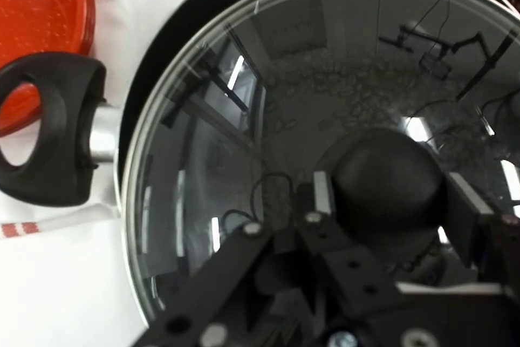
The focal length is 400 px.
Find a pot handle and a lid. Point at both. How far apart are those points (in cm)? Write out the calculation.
Pot handle: pixel (69, 131), depth ~ 21.2 cm
Lid: pixel (365, 104), depth ~ 22.1 cm
Gap in the image plane ~ 16.1 cm
Depth gap = 22.1 - 21.2 = 0.9 cm
Distance = sqrt(gap in the image plane**2 + depth gap**2) = sqrt(16.1**2 + 0.9**2) = 16.1 cm
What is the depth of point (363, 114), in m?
0.219
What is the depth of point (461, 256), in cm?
14.5
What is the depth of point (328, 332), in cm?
8.7
